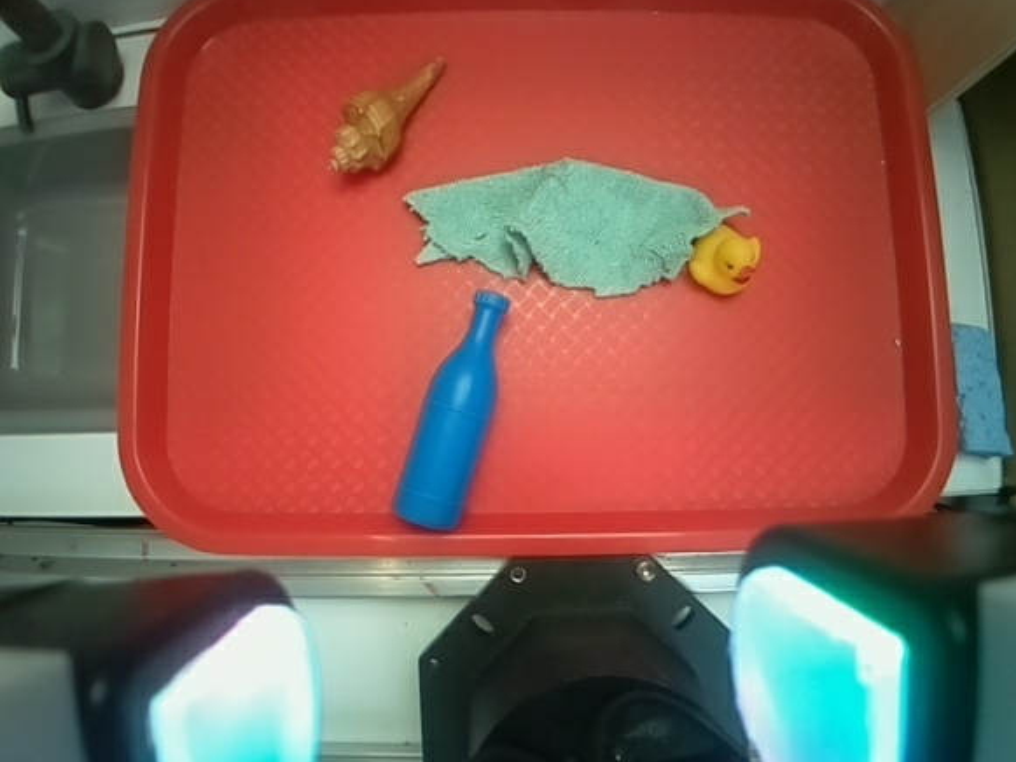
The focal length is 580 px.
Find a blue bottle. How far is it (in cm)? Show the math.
Pixel: (453, 422)
Opposite edges: (422, 526), (494, 294)
Size in pixels = √((494 − 422)² + (526 − 294)²) = 243 px
Physical size ≈ 10.8 cm
Distance from the camera = focal length × physical size ÷ size in pixels = 580 × 10.8 ÷ 243 = 25.8 cm
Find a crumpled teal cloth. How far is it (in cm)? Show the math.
Pixel: (570, 226)
Opposite edges: (408, 195), (692, 247)
Size in pixels = √((692 − 408)² + (247 − 195)²) = 289 px
Physical size ≈ 14.0 cm
Distance from the camera = focal length × physical size ÷ size in pixels = 580 × 14.0 ÷ 289 = 28.1 cm
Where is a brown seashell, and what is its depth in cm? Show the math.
Pixel: (385, 119)
Opposite edges: (356, 98), (405, 125)
Size in pixels = √((405 − 356)² + (125 − 98)²) = 56 px
Physical size ≈ 2.5 cm
Distance from the camera = focal length × physical size ÷ size in pixels = 580 × 2.5 ÷ 56 = 25.9 cm
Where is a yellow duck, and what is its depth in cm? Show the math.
Pixel: (726, 257)
Opposite edges: (708, 291), (738, 232)
Size in pixels = √((738 − 708)² + (291 − 232)²) = 66 px
Physical size ≈ 3.1 cm
Distance from the camera = focal length × physical size ÷ size in pixels = 580 × 3.1 ÷ 66 = 27.2 cm
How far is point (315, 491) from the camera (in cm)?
27.7
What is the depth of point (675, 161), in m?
0.293
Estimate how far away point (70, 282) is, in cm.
28.8
